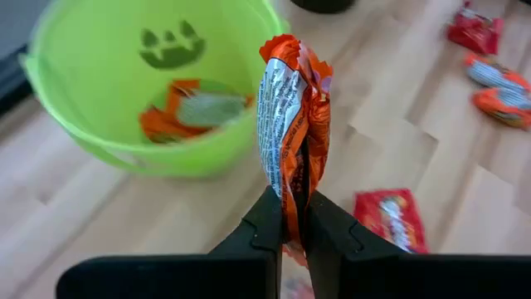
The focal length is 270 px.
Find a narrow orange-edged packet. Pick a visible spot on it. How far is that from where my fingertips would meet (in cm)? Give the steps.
Where the fingertips would meet: pixel (292, 199), depth ≈ 11.0 cm
Narrow orange-edged packet: pixel (294, 95), depth ≈ 8.1 cm
Forward = object depth - fingertip depth = 8.1 - 11.0 = -2.9 cm
Right of the fingertips ≈ -0.2 cm
Down from the fingertips ≈ -3.6 cm
Straight-line distance = sqrt(forward^2 + right^2 + down^2) = sqrt((-2.9)^2 + (-0.2)^2 + (-3.6)^2) = 4.6 cm
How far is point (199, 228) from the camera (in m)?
0.233
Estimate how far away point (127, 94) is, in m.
0.237
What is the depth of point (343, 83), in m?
0.300
